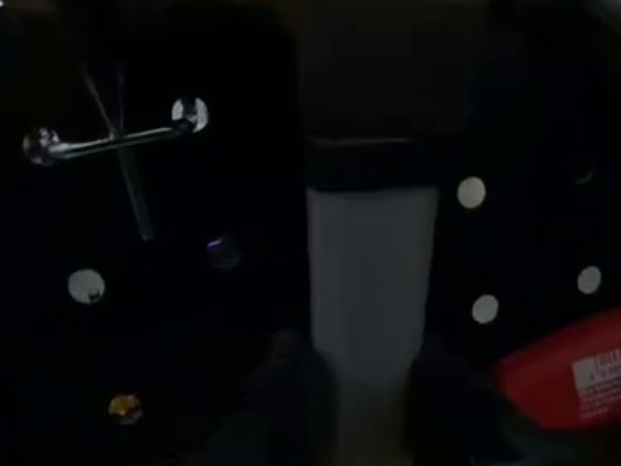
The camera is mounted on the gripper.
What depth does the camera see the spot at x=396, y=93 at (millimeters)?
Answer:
80 millimeters
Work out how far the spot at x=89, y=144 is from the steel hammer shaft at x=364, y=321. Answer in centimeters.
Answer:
7.3 centimeters
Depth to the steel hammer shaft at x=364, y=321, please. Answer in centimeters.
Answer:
8.9 centimeters
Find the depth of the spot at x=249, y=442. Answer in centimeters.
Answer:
6.2 centimeters
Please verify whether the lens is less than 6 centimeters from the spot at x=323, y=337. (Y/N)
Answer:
N
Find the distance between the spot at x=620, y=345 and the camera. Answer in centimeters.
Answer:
12.4 centimeters
